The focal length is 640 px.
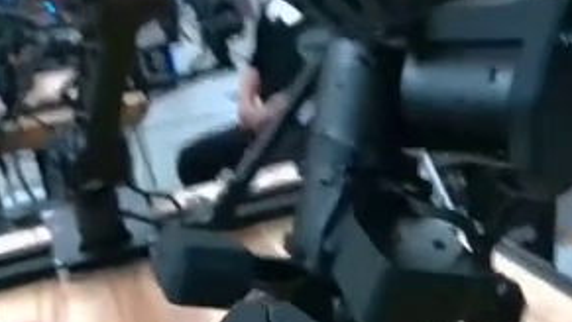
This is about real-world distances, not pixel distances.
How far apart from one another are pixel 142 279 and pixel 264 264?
41.6 centimetres

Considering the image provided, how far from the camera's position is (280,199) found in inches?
31.49

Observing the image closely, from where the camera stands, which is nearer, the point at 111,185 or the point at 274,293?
the point at 274,293

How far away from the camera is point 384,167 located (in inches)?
11.96

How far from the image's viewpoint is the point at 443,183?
0.302 metres

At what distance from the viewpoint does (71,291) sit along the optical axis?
2.208 ft

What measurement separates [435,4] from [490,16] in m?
0.028

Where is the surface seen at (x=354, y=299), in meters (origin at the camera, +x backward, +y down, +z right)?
(-0.287, 0.063, 0.030)

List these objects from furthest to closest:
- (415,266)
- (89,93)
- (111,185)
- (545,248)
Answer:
(545,248), (111,185), (89,93), (415,266)

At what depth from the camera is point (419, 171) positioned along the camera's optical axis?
306mm

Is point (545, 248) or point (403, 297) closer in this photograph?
point (403, 297)

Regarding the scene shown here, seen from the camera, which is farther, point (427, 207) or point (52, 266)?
point (52, 266)

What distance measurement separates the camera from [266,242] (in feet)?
2.406

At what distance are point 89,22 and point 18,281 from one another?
342mm

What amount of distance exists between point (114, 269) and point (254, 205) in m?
0.191

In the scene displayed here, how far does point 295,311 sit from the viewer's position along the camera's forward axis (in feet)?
0.329

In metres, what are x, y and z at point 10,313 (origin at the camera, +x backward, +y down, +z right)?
(-0.644, 0.163, -0.296)

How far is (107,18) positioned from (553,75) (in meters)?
0.379

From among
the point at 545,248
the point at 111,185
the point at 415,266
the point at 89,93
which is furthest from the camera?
the point at 545,248

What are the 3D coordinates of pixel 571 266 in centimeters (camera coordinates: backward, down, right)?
(-247.8, 40.1, 106.0)

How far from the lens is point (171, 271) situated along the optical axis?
0.286 m

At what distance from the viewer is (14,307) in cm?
65.3
